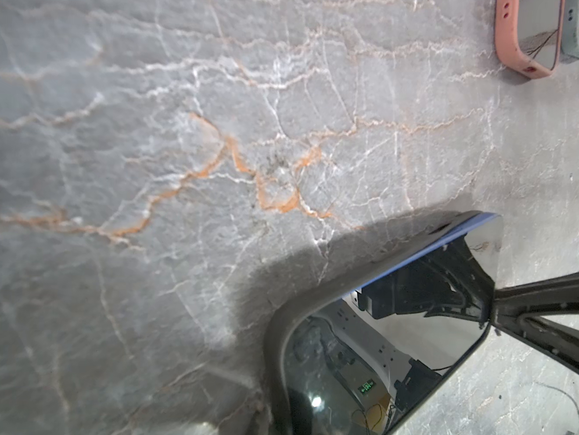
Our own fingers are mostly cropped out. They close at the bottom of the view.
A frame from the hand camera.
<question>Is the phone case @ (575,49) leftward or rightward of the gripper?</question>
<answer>It's right for the phone case @ (575,49).</answer>
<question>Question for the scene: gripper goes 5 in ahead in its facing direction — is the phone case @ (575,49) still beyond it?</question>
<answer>Yes</answer>
